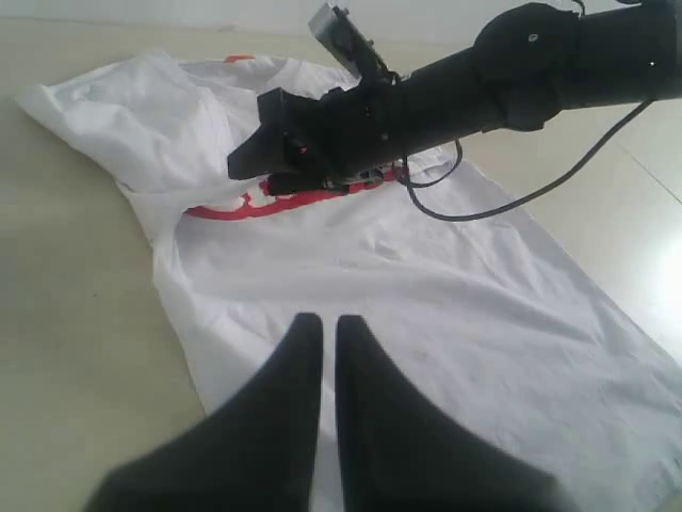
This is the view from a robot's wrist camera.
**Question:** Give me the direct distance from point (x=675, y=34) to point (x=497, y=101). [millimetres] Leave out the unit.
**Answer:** 88

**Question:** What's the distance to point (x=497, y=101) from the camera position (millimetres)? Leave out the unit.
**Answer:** 301

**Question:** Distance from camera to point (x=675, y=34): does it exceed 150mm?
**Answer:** Yes

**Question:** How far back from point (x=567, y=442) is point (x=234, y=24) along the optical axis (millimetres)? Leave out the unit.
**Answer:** 236

